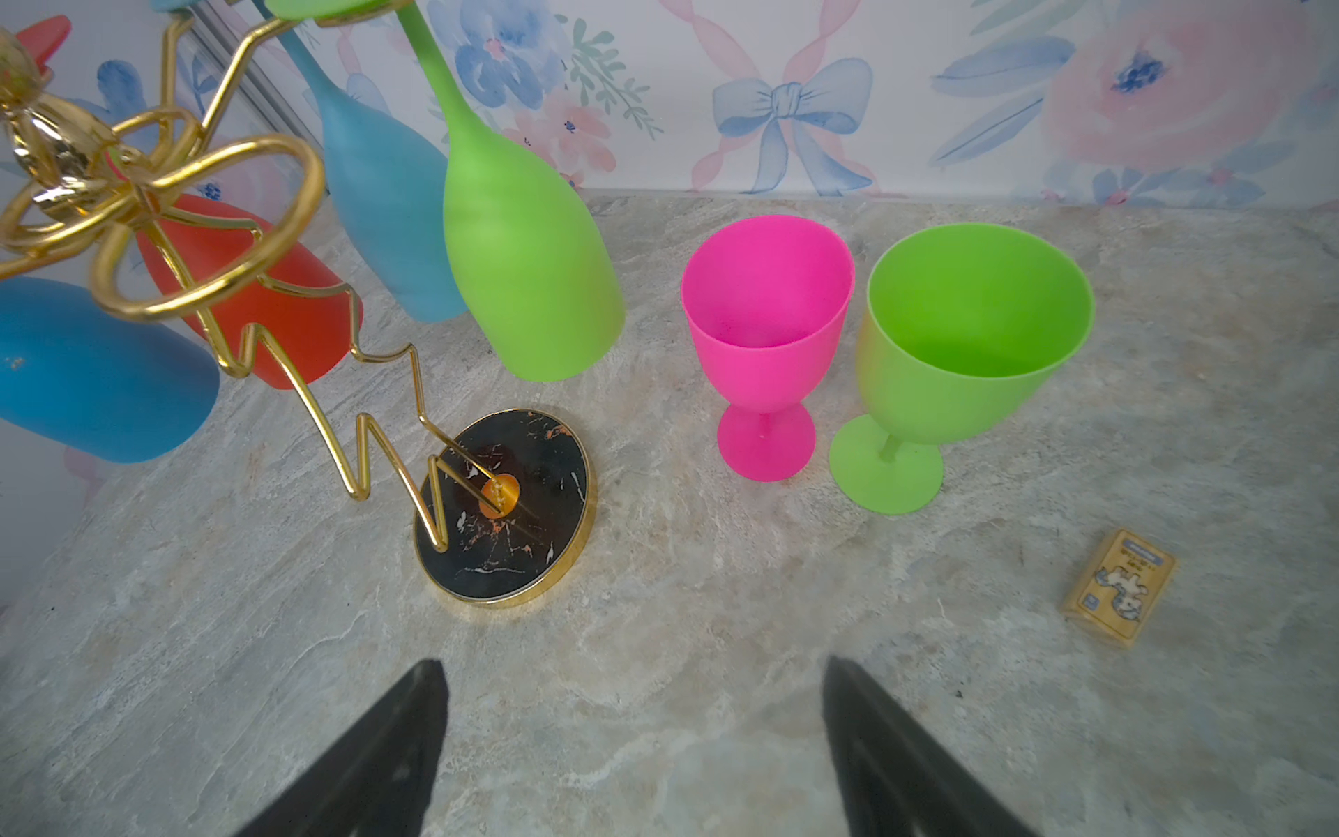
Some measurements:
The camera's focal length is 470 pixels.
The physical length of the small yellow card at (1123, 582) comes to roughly 2.3 inches.
